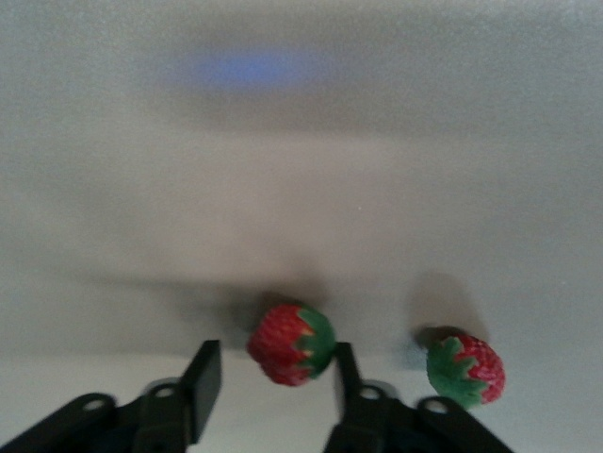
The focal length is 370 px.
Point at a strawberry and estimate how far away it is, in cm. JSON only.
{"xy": [292, 344], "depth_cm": 13.4}
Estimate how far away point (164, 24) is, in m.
0.099
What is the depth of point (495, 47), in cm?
10.7
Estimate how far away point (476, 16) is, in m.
0.103
